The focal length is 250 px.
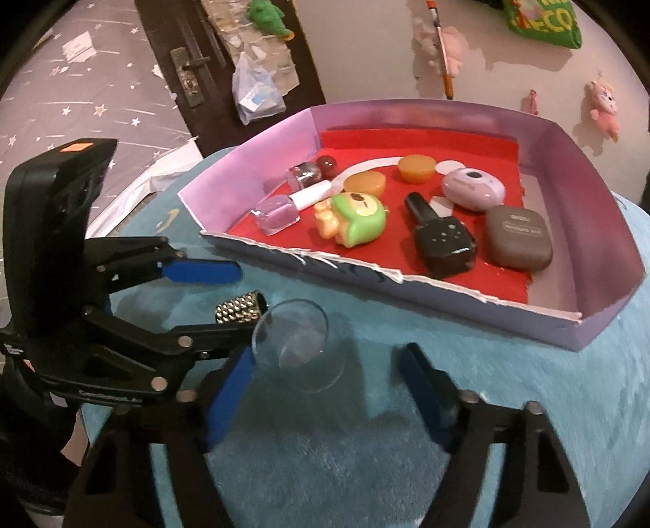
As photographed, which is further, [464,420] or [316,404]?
[316,404]

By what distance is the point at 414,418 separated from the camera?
0.322 feet

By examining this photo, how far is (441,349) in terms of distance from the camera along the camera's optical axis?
11.6cm

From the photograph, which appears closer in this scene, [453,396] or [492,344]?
[453,396]

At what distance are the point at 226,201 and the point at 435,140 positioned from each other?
23.7 centimetres

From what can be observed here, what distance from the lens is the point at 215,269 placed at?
0.548 ft

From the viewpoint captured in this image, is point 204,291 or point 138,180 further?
point 138,180

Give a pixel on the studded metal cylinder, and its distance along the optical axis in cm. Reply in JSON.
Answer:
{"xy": [240, 312], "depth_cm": 14.0}

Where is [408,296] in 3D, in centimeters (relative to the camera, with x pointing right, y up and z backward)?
(4.4, -0.8, -12.6)

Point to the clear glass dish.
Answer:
(291, 335)

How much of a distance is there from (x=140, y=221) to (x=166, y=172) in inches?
10.69

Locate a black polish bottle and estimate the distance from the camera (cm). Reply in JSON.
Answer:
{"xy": [441, 238], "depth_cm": 13.4}

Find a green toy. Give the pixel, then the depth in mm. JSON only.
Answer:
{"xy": [354, 219], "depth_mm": 151}

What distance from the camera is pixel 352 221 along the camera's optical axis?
0.497ft

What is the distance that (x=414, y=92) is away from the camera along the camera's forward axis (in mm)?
854

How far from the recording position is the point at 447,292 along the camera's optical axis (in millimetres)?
97

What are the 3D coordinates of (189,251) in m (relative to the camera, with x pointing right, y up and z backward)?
(-0.153, 0.034, -0.249)

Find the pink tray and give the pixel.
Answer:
(601, 228)

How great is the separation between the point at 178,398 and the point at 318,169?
23.7 cm

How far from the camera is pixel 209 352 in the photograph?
0.115 metres

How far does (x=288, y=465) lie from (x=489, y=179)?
23.0 centimetres

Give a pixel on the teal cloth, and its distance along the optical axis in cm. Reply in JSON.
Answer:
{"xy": [514, 365], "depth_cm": 9.5}

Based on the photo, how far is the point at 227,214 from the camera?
23.4 centimetres
